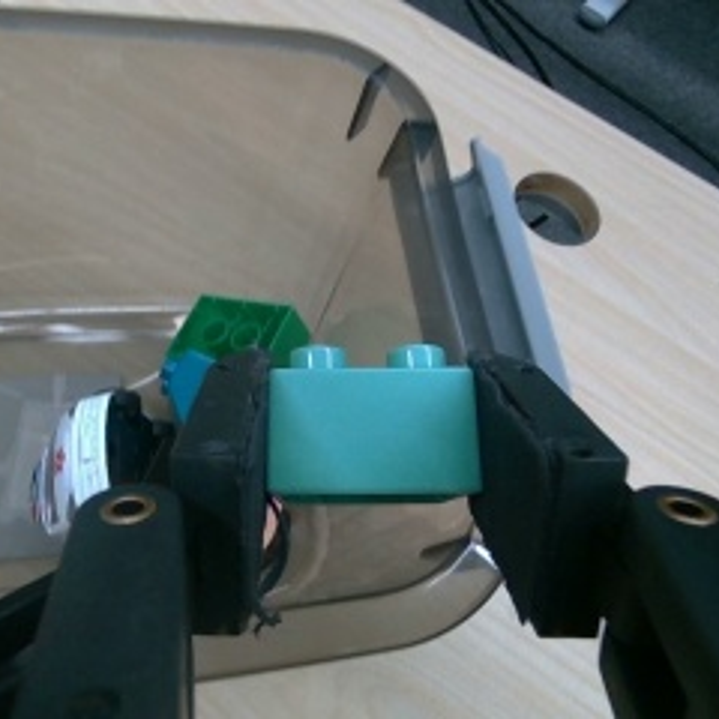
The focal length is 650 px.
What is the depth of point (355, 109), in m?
0.192
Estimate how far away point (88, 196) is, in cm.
22.8
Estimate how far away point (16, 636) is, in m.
0.064
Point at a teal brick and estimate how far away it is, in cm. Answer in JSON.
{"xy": [369, 432], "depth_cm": 9.4}
